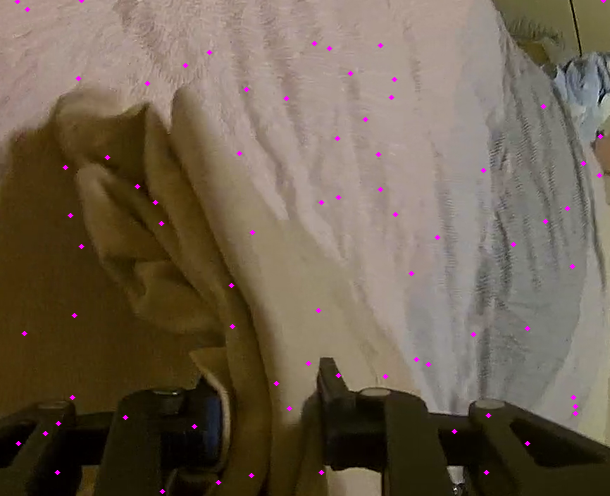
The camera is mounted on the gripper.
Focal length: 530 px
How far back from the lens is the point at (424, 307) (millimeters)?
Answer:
roughly 597mm
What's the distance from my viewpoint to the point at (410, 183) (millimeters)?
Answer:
roughly 550mm
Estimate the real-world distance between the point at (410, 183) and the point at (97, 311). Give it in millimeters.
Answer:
roughly 410mm
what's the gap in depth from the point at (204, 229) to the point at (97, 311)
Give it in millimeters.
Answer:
roughly 65mm
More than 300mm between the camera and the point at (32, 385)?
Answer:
no
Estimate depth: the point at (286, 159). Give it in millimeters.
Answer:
roughly 342mm
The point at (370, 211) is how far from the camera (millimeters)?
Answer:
roughly 466mm
